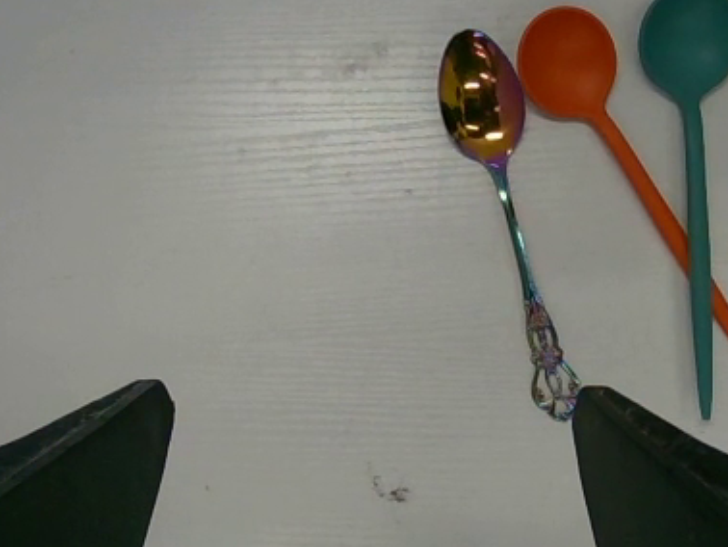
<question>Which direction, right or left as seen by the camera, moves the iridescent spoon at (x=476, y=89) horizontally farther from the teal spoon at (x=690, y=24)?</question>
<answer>left</answer>
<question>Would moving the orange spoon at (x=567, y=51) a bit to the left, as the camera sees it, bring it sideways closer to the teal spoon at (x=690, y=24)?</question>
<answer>no</answer>
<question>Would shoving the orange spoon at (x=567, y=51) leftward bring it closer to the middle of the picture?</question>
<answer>yes</answer>
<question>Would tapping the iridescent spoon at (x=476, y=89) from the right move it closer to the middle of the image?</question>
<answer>yes</answer>
